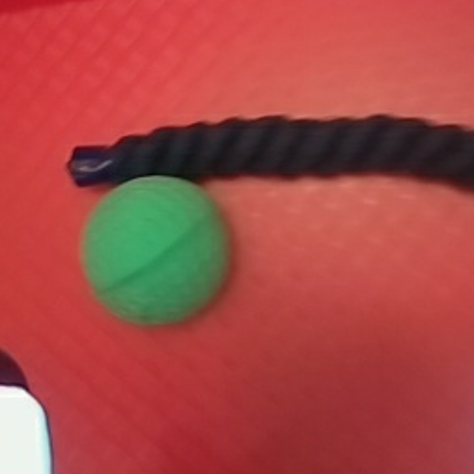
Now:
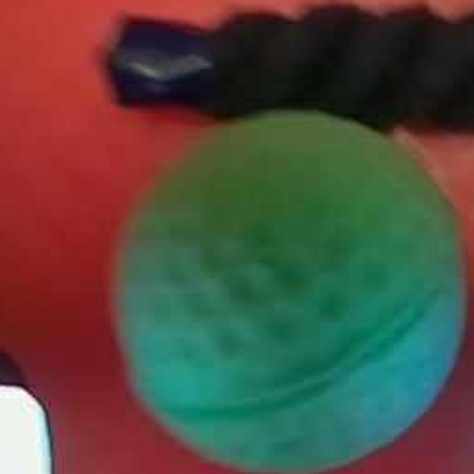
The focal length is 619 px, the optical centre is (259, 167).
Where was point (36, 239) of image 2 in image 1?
[47, 263]
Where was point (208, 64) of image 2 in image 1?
[111, 162]
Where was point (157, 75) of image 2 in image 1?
[91, 170]
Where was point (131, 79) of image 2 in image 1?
[78, 174]
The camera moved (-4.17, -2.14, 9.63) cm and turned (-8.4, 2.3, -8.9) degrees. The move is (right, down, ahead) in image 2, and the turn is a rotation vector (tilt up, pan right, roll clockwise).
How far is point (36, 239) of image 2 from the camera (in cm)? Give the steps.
In image 1: (47, 263)
Lens distortion: small
With the camera's turn undone = (47, 263) rotated by (8.4, -2.3, 8.9) degrees = (15, 137)
Disparity in y = 137 − 239 = -102 px
Pixels from centre = 137 − 167 = -30 px
Depth = (focal length × move down − pixels from centre × move ahead) ÷ disparity = (619 × (-2.14) − (-30) × 9.63) ÷ (-102) = (-1324.66 − (-288.9)) ÷ (-102) = -1035.76 ÷ (-102) = 10.2 cm
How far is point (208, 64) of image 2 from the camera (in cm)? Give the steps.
In image 1: (111, 162)
Lens distortion: small
With the camera's turn undone = (111, 162) rotated by (8.4, -2.3, 8.9) degrees = (92, 45)
Disparity in x = 92 − 208 = -116 px
Pixels from centre = 92 − 259 = -167 px
Depth = (focal length × move right − pixels from centre × move ahead) ÷ disparity = (619 × (-4.17) − (-167) × 9.63) ÷ (-116) = (-2581.23 − (-1608.21)) ÷ (-116) = -973.02 ÷ (-116) = 8.4 cm
